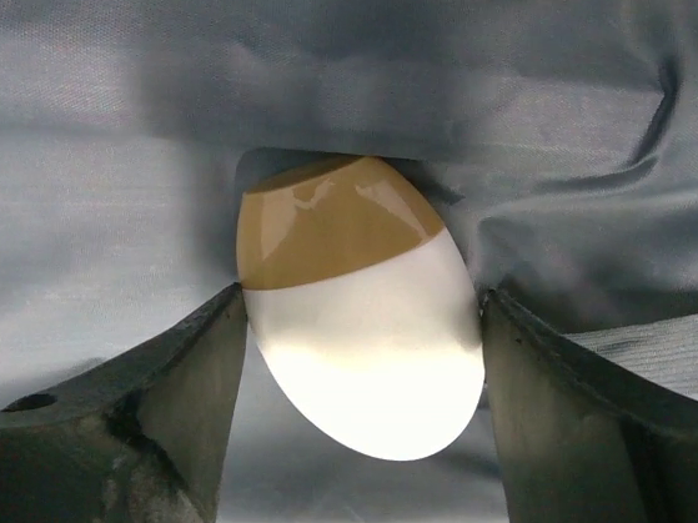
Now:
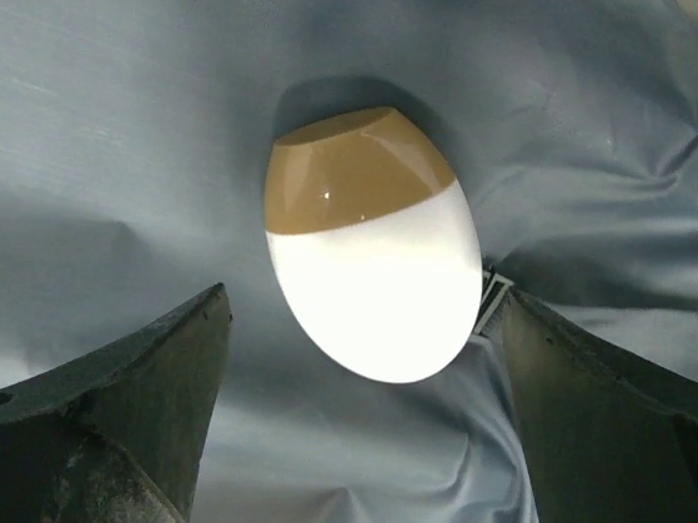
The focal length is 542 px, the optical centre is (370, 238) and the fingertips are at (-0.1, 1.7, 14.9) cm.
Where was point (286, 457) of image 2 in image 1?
out of view
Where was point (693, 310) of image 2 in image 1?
out of view
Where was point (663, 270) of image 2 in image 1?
[682, 262]
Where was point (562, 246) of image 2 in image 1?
[555, 263]
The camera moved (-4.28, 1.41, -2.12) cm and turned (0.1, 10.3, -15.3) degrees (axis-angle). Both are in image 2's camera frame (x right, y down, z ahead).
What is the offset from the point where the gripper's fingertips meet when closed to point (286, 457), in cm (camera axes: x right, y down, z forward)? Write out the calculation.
In image 1: out of view, so can't triangulate
Depth by eye ~ 19.3 cm
Right of the camera = (x - centre x) * depth / focal length = (286 - 370) * 19.3 / 542 = -3.0 cm
Down from the camera = (y - centre y) * depth / focal length = (457 - 238) * 19.3 / 542 = 7.8 cm
Offset = (right, down, depth) - fingertips = (-3.0, 7.8, 19.3) - (-0.1, 1.7, 14.9) = (-2.9, 6.1, 4.4) cm
Between the fingers? no
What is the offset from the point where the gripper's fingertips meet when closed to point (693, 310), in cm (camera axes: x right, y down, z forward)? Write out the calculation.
In image 1: out of view, so can't triangulate
Depth by eye ~ 17.0 cm
Right of the camera ~ 10.3 cm
Down from the camera ~ 2.3 cm
Offset = (right, down, depth) - fingertips = (10.3, 2.3, 17.0) - (-0.1, 1.7, 14.9) = (10.4, 0.6, 2.1) cm
Between the fingers? no
